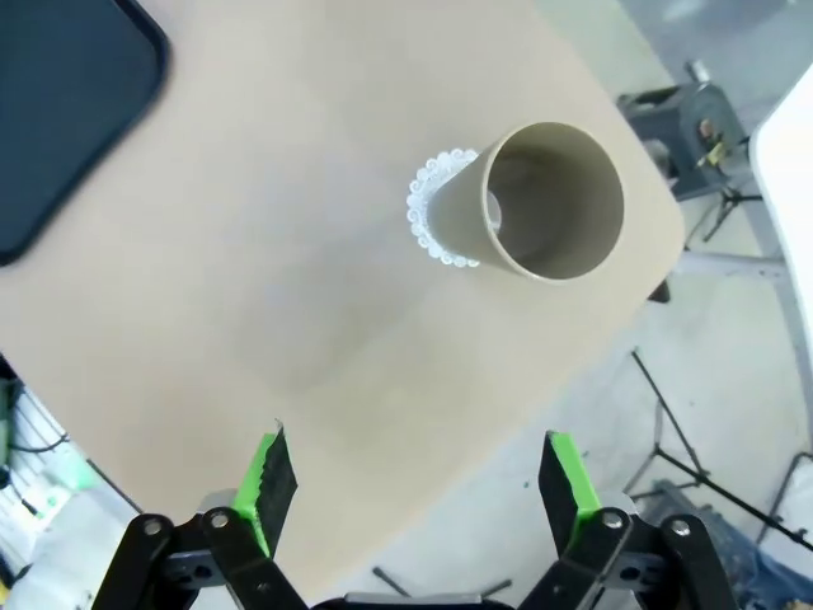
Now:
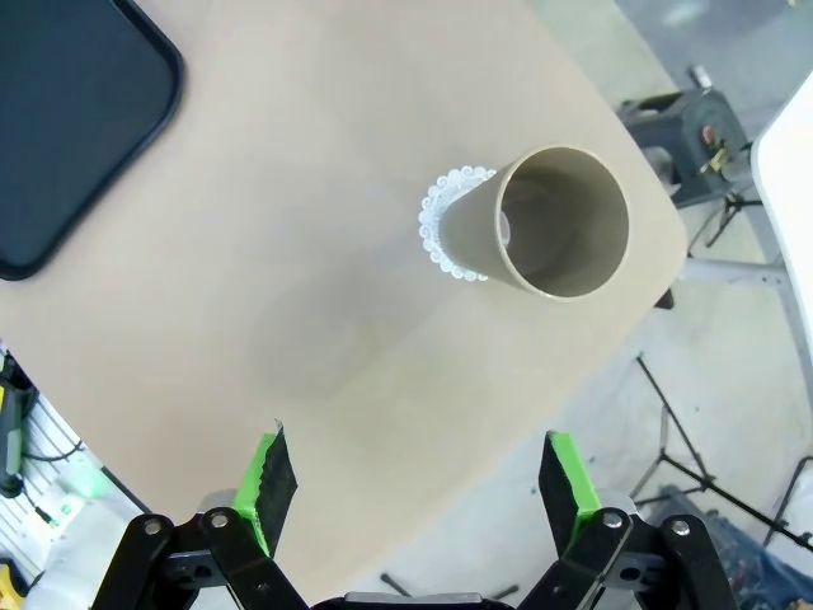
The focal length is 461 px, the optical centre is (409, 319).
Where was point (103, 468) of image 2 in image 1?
[88, 460]
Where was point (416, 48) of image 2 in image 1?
[406, 30]
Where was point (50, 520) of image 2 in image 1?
[36, 512]
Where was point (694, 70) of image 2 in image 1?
[692, 65]
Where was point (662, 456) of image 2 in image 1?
[656, 451]
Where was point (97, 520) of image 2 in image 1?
[82, 512]
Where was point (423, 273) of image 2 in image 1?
[412, 259]
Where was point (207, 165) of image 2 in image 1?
[192, 148]
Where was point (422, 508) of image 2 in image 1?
[410, 502]
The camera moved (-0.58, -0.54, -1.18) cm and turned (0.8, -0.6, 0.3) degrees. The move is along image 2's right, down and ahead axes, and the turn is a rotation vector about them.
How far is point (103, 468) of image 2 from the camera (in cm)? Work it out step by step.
In image 1: (88, 460)
Lens distortion: too large to triangulate
Depth ≈ 48.5 cm
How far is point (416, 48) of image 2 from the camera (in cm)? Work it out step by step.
In image 1: (406, 30)
Lens distortion: too large to triangulate
Depth ≈ 35.5 cm
